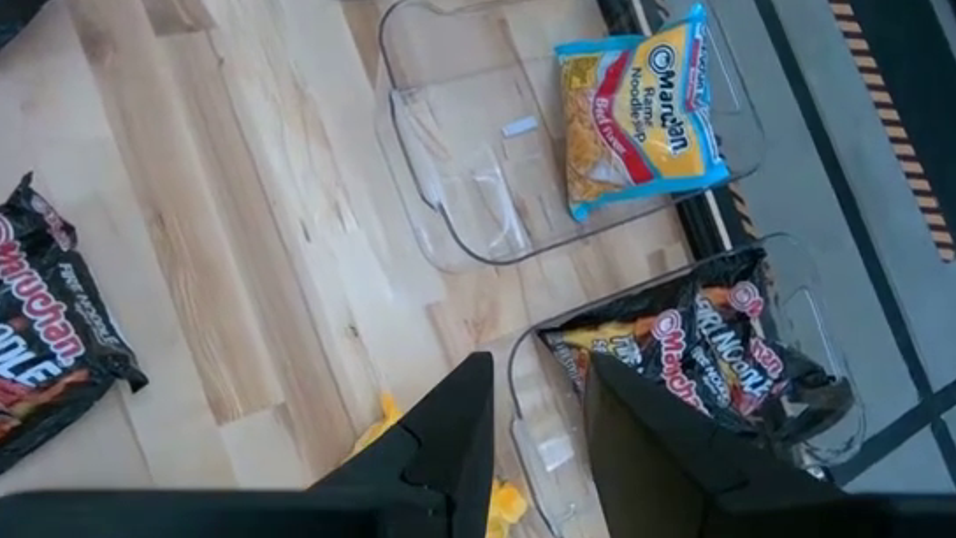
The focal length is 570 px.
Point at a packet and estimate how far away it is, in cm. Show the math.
Location: (644, 152)
Edge pixels: (626, 35), (649, 195)
Span in the image = √((649 − 626)² + (195 − 35)²) = 162 px
Real span ≈ 13.1 cm
Depth = focal length × real span / span in the image = 570 × 13.1 / 162 = 46.1 cm
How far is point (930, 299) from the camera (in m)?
1.799
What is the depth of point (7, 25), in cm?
33.2
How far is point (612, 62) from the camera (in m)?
0.443
